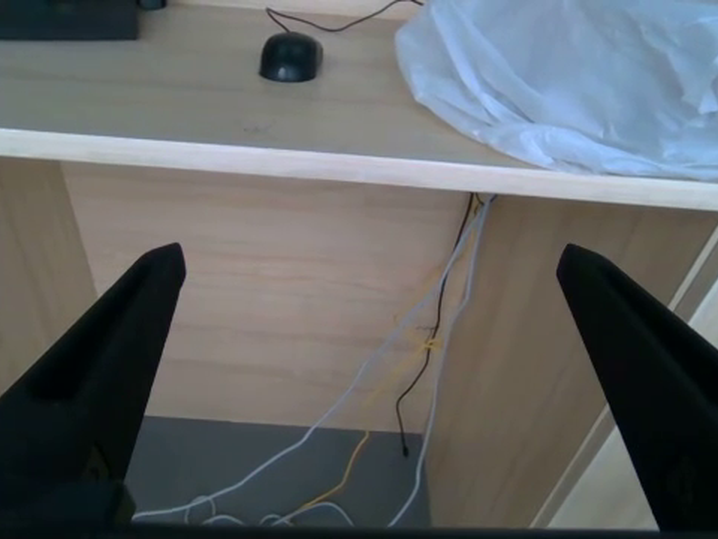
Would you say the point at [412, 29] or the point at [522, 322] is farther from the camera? the point at [522, 322]
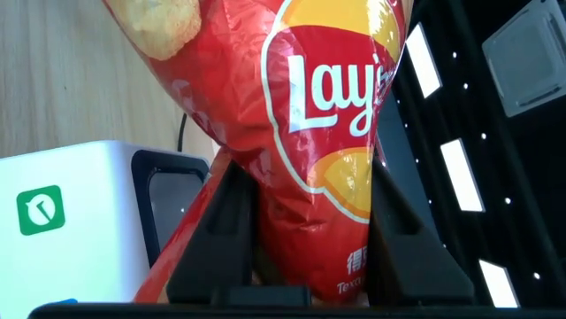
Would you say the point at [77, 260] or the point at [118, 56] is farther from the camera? the point at [118, 56]
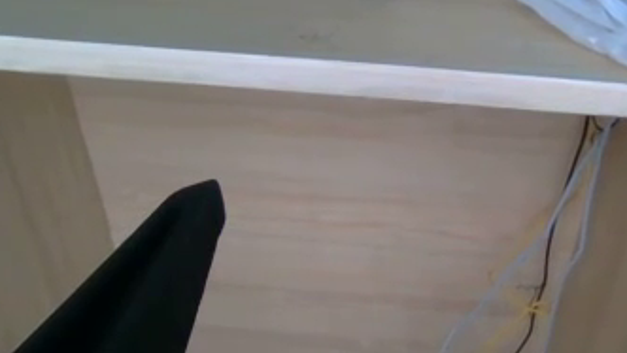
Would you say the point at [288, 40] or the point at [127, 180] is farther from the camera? the point at [127, 180]
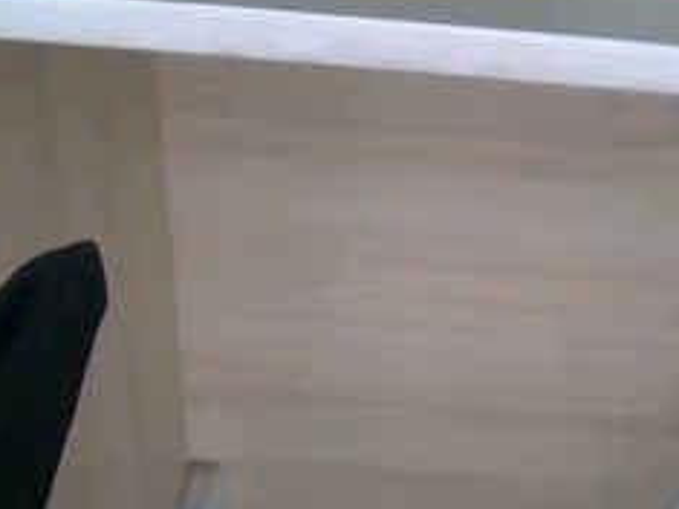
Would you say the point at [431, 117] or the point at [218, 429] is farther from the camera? the point at [218, 429]
